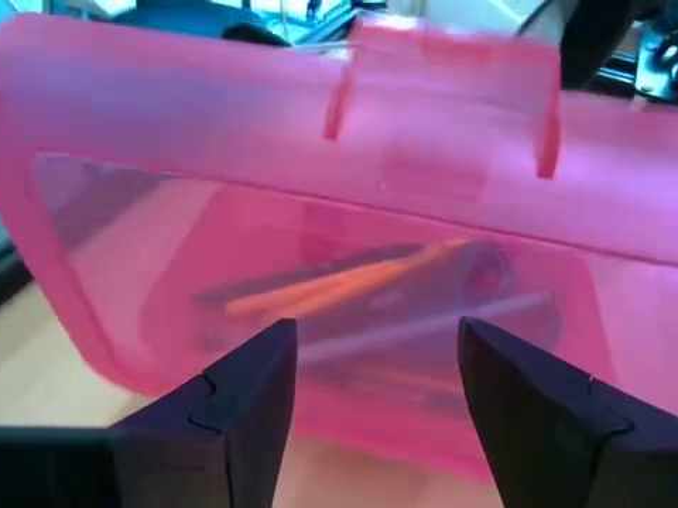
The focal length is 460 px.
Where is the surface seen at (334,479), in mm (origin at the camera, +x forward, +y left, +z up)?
(203, 2, -101)

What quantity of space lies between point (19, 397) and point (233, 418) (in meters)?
0.211

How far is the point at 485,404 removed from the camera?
0.291 feet

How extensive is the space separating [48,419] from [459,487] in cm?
19.4

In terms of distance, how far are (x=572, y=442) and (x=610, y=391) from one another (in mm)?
12

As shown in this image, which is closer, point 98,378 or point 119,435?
point 119,435

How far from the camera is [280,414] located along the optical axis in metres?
0.087

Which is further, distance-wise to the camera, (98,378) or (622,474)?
(98,378)

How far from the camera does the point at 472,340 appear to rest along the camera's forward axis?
0.309 ft

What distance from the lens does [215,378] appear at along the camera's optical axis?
0.239 ft

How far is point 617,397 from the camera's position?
6.6 cm

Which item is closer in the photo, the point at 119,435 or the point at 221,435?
the point at 119,435

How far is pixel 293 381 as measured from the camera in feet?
0.321

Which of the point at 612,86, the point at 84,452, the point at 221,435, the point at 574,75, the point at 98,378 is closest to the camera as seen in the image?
the point at 84,452

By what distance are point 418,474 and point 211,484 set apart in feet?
0.584

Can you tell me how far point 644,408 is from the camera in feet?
0.206

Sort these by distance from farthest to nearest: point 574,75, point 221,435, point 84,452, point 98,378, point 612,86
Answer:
point 612,86
point 574,75
point 98,378
point 221,435
point 84,452

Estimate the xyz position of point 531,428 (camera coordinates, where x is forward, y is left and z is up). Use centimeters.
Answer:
(7.2, -3.0, -2.7)

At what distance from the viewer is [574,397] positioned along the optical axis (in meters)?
0.066

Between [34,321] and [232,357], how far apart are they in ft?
0.718

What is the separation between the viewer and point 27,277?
26.0 centimetres

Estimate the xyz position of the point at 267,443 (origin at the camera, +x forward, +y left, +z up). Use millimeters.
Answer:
(79, 12, -33)
